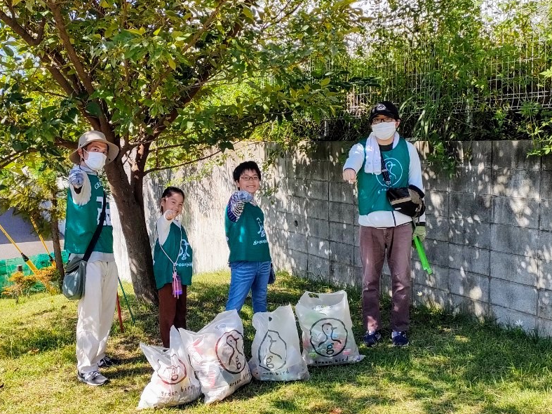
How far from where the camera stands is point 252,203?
5.04 meters

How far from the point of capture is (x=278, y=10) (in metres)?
5.85

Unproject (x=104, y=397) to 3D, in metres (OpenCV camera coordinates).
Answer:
(-1.19, 1.31, 4.02)

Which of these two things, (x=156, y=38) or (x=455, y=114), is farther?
(x=455, y=114)

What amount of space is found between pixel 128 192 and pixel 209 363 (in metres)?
2.59

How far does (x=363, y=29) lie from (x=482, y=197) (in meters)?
1.91

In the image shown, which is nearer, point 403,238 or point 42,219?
point 403,238

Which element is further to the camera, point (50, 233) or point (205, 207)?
point (50, 233)

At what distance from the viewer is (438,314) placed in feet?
17.7

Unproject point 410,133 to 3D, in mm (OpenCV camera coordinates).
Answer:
(1236, -679, 5654)

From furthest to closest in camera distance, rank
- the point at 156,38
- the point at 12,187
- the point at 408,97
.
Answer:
the point at 12,187
the point at 408,97
the point at 156,38

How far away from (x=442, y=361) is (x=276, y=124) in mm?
3850

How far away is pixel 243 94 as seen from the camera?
22.0 ft

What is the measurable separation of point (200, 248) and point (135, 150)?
11.9 feet

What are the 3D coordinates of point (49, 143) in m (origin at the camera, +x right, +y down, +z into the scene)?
(-1.83, -0.51, 4.67)

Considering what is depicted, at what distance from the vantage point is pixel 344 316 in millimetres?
4289

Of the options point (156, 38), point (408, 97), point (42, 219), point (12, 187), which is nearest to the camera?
point (156, 38)

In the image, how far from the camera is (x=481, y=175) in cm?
497

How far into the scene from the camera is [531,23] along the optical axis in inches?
187

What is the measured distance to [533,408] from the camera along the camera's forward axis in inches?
142

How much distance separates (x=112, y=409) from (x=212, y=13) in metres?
2.73

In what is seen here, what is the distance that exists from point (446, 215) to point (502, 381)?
168 centimetres

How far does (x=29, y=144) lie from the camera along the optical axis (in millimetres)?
4677
